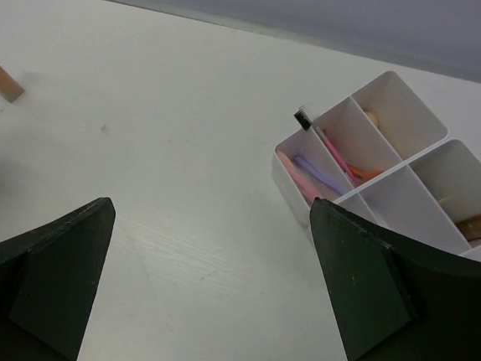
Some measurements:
Tell me how far the end effector's fingertips are from the white tray located at [380, 178]. I need it in inches.
10.0 inches
